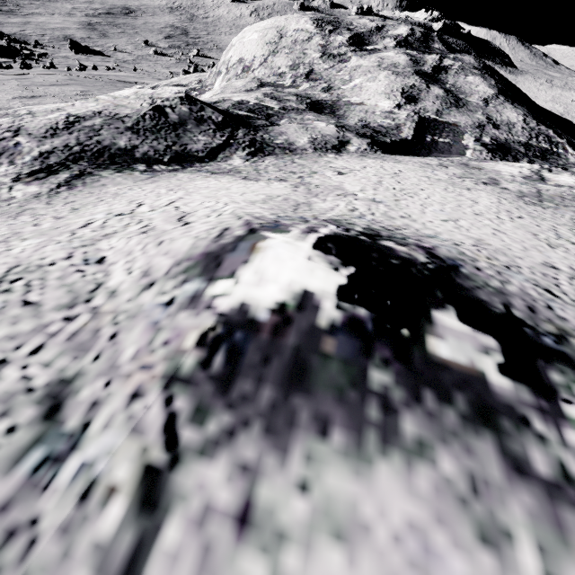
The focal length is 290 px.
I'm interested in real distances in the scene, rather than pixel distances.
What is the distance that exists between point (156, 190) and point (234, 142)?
994mm

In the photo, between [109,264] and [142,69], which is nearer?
[109,264]

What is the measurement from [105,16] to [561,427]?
95.6 meters

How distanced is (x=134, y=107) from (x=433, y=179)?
222cm

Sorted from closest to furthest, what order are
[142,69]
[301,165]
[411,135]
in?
[301,165], [411,135], [142,69]

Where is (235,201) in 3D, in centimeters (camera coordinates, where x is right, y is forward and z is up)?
(-20, 112, 33)

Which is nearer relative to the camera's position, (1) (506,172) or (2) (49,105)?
(1) (506,172)

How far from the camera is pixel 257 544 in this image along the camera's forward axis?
0.31 meters

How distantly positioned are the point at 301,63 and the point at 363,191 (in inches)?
145

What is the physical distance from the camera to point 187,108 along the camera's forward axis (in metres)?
2.23

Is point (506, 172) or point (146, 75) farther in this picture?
point (146, 75)

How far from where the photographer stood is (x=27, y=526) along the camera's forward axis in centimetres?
34

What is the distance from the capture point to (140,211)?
111 centimetres

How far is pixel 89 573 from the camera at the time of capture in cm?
31

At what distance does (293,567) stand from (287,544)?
19mm

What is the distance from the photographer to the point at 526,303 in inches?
27.3

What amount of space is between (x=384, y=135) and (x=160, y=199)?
2357mm

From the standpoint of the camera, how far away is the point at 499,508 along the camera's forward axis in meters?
0.34

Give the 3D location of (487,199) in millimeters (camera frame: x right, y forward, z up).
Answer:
(998, 1436, 437)

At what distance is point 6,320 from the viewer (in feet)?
1.96

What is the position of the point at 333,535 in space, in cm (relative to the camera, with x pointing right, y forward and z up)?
(5, 32, -27)

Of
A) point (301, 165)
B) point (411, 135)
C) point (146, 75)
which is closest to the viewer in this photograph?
point (301, 165)

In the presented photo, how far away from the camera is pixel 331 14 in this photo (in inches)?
195
